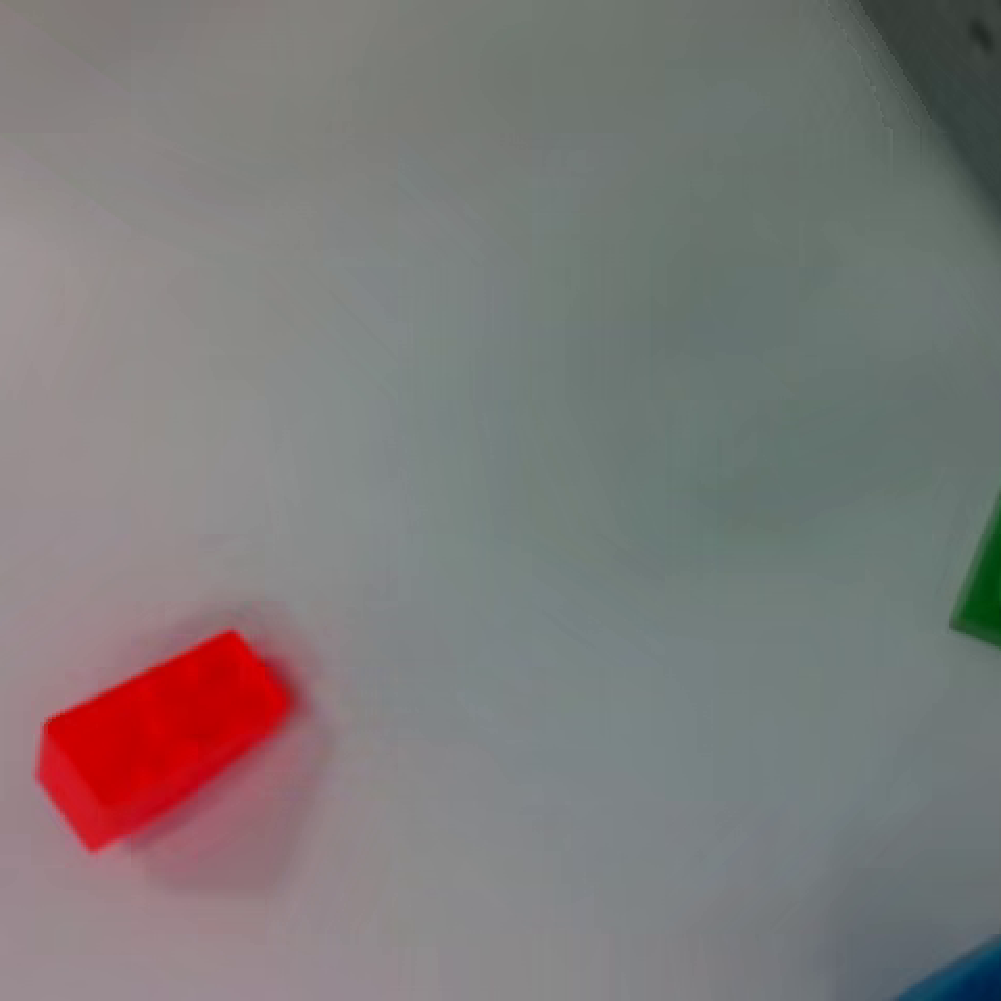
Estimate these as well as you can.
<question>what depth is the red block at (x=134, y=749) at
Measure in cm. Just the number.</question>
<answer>18.6</answer>
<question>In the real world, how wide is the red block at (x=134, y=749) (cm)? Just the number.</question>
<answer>2.0</answer>
